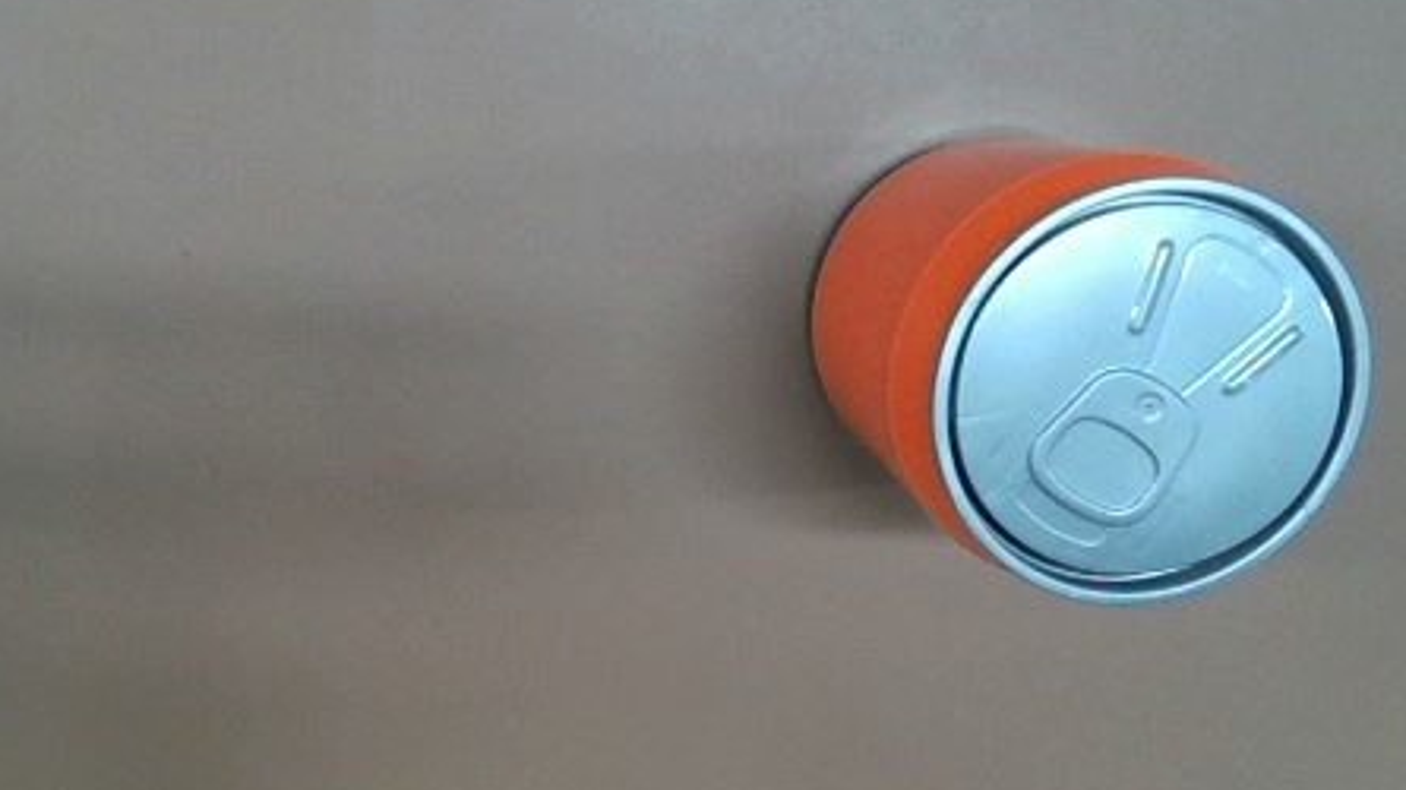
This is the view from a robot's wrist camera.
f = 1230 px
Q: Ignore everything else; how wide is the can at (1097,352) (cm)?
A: Just about 16.6 centimeters.
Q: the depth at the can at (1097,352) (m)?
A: Around 0.453 meters.
